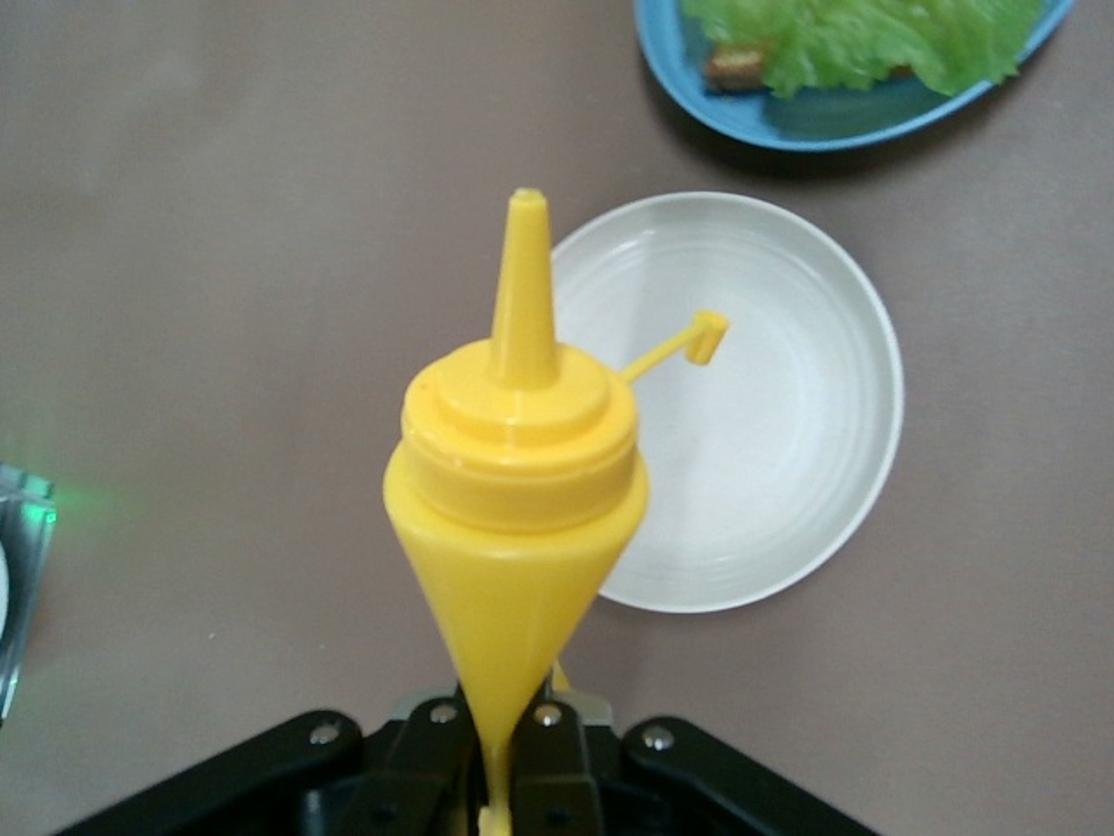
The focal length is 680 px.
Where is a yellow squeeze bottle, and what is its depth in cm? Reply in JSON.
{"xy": [516, 488], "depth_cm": 9.9}
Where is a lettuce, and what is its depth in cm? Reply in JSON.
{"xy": [958, 44], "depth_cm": 28.0}
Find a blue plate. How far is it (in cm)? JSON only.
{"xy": [818, 121], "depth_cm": 31.9}
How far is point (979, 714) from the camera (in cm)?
27.9
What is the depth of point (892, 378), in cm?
28.5
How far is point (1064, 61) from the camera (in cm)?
29.3
